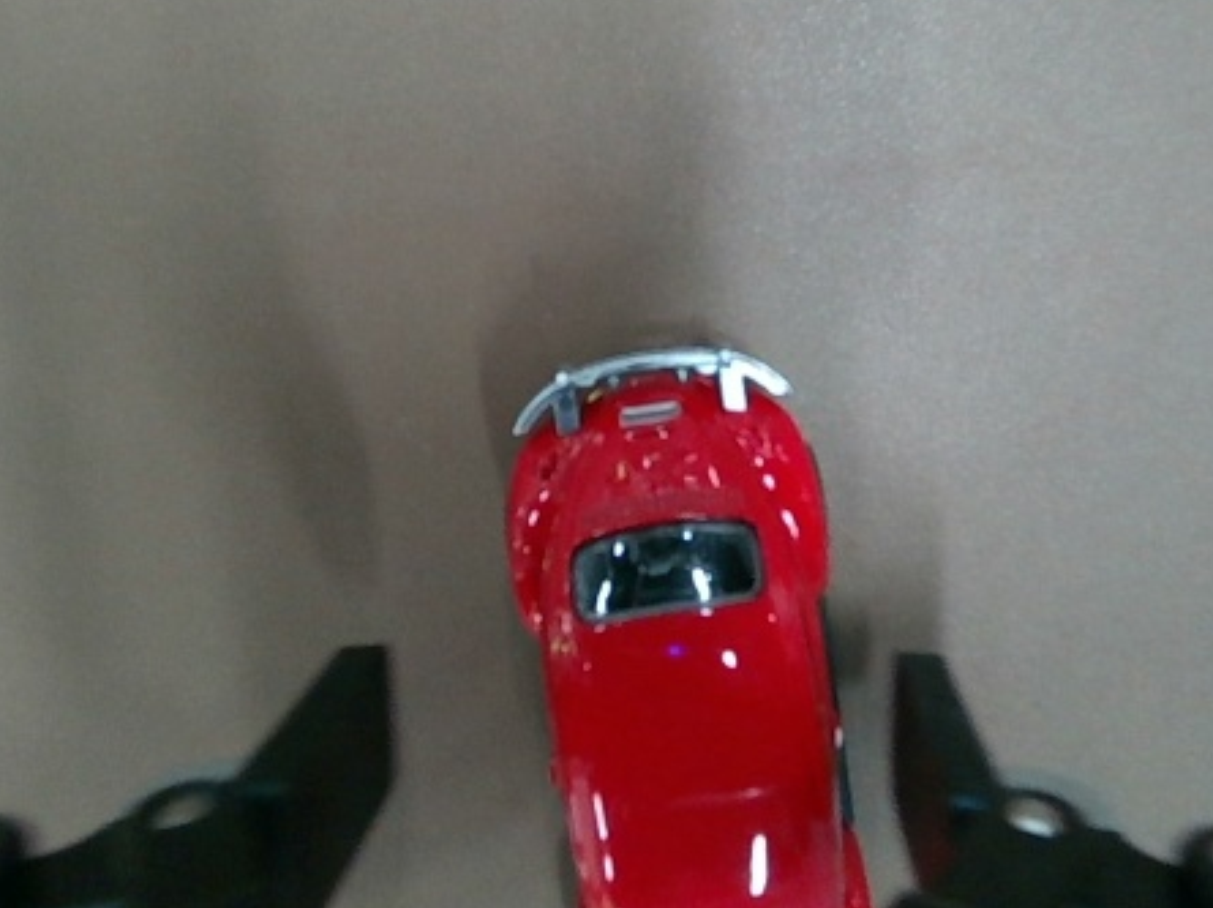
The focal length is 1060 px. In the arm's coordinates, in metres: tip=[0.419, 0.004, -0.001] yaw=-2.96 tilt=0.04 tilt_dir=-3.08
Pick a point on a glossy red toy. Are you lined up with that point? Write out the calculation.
Glossy red toy: pixel (682, 704)
Where the gripper would land: (651, 696)
Gap right in the picture ≈ 0.005 m
Gap up in the picture ≈ 0.014 m
Picture right, in the arm's axes = (cos(yaw), sin(yaw)) = (cos(-2.96), sin(-2.96)) = (-0.984, -0.181)
Picture up, in the arm's axes = (-sin(yaw), cos(yaw)) = (0.181, -0.984)
Move = gap right × picture right + gap up × picture up = 0.005 × (-0.984, -0.181) + 0.014 × (0.181, -0.984) = (-0.002, -0.015) m
Target = tip + move = (0.419, 0.004) + (-0.002, -0.015) = (0.417, -0.011) m
Distance to move = √((-0.002)² + (-0.015)²) = 0.015 m
Lined up (within 0.02 m)? 0.015 < 0.02, so yes
